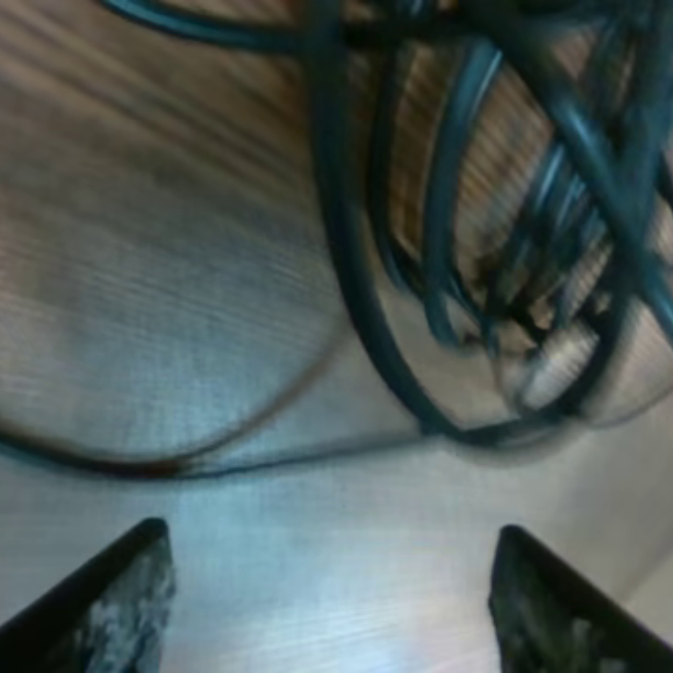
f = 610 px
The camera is 9.2 centimeters above the table.
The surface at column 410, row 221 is 0.0 centimeters above the table.
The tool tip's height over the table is 5.1 centimeters.
